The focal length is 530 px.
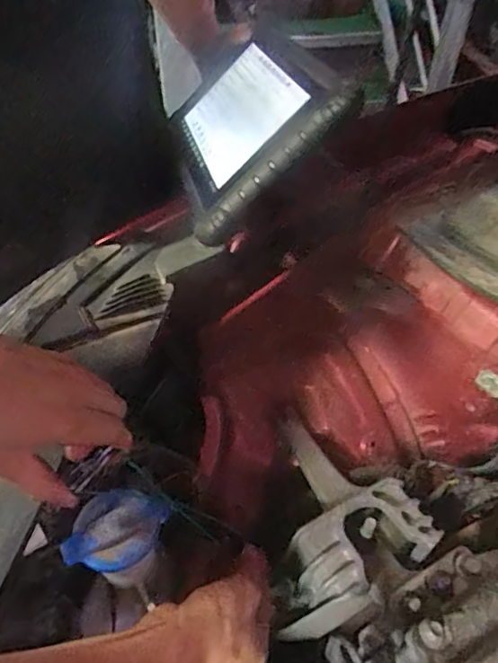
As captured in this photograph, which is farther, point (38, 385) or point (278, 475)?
point (278, 475)

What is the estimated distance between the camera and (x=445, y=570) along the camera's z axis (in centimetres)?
48.2

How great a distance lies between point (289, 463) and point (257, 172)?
13.07 inches

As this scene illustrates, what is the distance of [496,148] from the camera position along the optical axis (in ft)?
2.077

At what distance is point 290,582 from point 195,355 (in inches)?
9.93

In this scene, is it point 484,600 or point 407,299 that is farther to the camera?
point 407,299

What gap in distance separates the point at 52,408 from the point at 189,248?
0.233 meters

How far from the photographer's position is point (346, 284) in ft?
1.940

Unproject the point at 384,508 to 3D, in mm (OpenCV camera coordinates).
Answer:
(129, 169, 503)

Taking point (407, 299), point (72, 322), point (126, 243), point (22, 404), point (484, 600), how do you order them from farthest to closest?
point (407, 299), point (126, 243), point (72, 322), point (484, 600), point (22, 404)

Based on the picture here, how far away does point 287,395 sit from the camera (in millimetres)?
600

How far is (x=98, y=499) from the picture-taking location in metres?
0.405

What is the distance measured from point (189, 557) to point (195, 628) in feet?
0.669

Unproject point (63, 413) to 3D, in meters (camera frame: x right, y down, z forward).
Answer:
(-0.114, 0.051, 0.326)

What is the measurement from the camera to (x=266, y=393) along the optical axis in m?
0.592

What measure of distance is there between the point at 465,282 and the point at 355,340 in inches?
5.77

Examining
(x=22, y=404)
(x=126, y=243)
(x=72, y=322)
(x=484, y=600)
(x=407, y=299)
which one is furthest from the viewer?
(x=407, y=299)

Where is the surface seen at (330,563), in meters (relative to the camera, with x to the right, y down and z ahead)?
(0.073, 0.208, 0.475)

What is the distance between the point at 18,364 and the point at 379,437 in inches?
16.73

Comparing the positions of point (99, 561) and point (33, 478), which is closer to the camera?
point (33, 478)

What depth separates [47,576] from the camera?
0.499 meters

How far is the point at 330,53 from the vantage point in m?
0.367

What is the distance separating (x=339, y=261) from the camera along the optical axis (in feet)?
1.927
